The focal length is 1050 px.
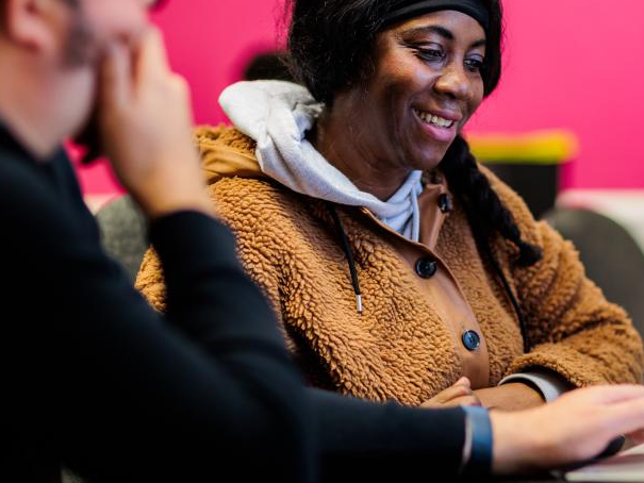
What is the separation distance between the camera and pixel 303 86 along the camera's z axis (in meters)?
1.68

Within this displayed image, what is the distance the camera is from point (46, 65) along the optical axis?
759 mm

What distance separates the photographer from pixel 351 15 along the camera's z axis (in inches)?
59.3

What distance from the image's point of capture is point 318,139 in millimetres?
1619

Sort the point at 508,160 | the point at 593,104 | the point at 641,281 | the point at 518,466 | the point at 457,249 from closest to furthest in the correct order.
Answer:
the point at 518,466 → the point at 457,249 → the point at 641,281 → the point at 508,160 → the point at 593,104

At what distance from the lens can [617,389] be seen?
109 cm

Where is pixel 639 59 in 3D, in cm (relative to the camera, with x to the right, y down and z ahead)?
(136, -78, 449)

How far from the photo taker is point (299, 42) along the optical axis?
1.59 metres

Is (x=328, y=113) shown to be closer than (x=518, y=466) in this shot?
No

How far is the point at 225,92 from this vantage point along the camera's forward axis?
1616mm

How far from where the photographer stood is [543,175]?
312 cm

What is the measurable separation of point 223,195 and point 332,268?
0.61 ft

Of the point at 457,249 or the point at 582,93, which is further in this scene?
the point at 582,93

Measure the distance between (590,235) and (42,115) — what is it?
143 centimetres

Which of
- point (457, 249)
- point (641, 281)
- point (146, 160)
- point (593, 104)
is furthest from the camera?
point (593, 104)

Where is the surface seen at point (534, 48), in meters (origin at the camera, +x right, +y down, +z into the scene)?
(0.92, -0.83, 4.51)

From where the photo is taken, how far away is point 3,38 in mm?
744

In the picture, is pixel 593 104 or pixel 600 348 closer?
pixel 600 348

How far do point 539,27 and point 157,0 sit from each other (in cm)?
387

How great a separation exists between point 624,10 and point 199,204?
400 cm

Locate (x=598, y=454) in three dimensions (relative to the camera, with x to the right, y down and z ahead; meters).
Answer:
(0.28, 0.22, 1.09)

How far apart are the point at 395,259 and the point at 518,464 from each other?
52cm

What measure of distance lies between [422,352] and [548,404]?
39cm
